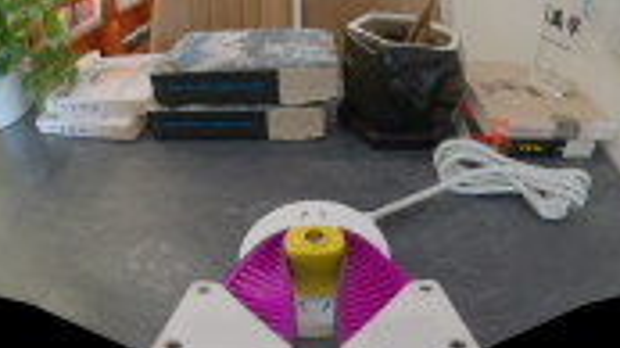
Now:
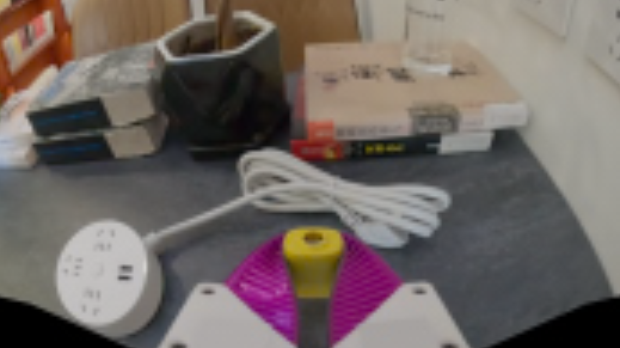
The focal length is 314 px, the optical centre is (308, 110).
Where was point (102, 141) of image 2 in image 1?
[260, 119]
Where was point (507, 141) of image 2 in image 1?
[599, 152]
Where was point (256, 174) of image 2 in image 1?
[454, 159]
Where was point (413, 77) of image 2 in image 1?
[542, 94]
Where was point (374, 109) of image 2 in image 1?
[530, 114]
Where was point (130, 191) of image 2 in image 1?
[303, 174]
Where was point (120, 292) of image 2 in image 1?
hidden
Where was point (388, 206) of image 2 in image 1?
[564, 182]
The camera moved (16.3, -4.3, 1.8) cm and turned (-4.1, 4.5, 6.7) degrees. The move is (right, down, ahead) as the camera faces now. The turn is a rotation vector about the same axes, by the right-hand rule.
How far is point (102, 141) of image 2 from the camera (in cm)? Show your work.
Same point in image 1: (260, 119)
Lens distortion: too large to triangulate
Depth by eye ≈ 30.8 cm
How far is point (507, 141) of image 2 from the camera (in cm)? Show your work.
Same point in image 1: (599, 152)
Lens distortion: too large to triangulate
Depth by eye ≈ 30.1 cm
